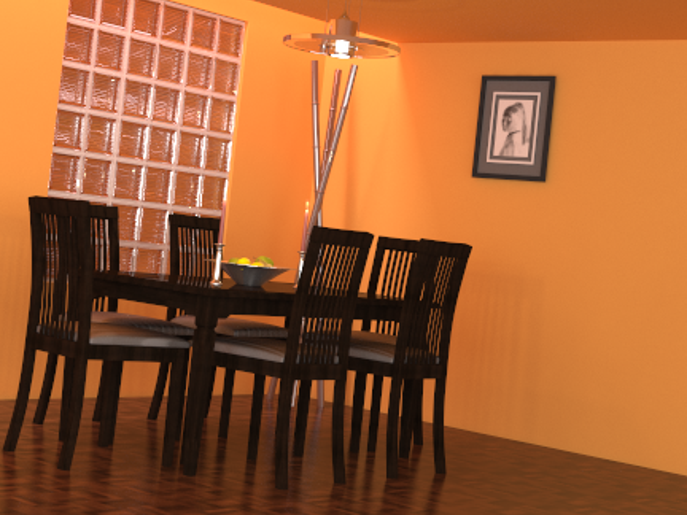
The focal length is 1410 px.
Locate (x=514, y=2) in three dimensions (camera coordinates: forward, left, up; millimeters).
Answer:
(5280, -632, 950)

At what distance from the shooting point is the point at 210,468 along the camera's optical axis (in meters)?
4.50

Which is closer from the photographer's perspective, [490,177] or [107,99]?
[107,99]

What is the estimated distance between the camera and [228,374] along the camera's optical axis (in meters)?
5.17

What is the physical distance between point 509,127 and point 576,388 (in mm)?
1154

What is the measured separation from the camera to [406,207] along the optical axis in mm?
6545

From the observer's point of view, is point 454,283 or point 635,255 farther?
point 635,255

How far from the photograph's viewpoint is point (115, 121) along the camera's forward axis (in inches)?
229

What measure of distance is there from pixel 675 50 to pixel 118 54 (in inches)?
89.3

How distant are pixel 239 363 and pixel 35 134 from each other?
5.27ft

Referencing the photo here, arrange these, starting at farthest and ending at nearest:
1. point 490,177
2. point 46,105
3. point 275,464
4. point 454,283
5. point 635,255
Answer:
point 490,177 > point 635,255 > point 46,105 > point 454,283 > point 275,464

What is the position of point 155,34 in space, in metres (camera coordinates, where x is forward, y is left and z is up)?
(5.96, 0.81, 0.96)

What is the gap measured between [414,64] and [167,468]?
9.17 ft

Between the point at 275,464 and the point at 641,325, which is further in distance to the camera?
the point at 641,325

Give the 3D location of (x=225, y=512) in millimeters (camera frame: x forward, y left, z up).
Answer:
(3832, 322, -688)

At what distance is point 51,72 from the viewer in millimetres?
5507

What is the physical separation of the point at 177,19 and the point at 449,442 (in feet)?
6.99

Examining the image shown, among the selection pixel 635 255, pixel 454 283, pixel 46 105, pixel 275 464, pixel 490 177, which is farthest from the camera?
pixel 490 177

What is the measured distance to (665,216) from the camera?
5788 millimetres

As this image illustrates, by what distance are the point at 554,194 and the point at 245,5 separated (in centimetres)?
162

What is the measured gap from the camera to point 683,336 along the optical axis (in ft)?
18.8

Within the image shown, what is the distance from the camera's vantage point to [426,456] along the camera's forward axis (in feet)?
17.5

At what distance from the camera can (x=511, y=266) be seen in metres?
6.20
